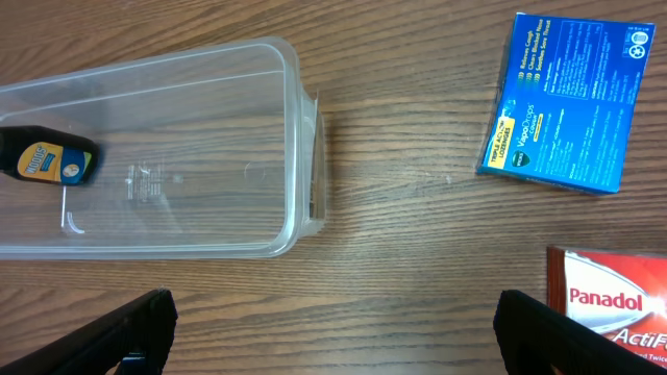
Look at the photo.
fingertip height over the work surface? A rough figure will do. 182 mm
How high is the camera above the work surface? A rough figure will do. 277 mm
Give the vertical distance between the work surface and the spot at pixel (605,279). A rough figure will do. 31 mm
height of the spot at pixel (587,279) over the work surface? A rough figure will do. 31 mm
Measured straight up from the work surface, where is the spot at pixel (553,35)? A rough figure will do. 29 mm
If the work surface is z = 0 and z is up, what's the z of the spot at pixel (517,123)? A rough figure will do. 32 mm
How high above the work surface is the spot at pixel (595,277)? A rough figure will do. 31 mm
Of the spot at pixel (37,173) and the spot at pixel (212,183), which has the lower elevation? the spot at pixel (212,183)
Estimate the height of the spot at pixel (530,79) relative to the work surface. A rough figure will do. 32 mm
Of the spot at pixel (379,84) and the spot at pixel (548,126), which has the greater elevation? the spot at pixel (548,126)
